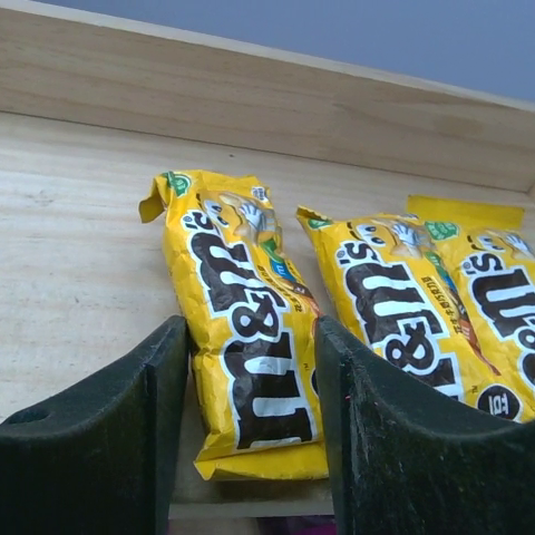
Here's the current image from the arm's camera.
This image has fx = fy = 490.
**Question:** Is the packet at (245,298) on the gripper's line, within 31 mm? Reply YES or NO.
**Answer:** YES.

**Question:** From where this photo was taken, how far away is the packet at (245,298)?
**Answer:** 141 mm.

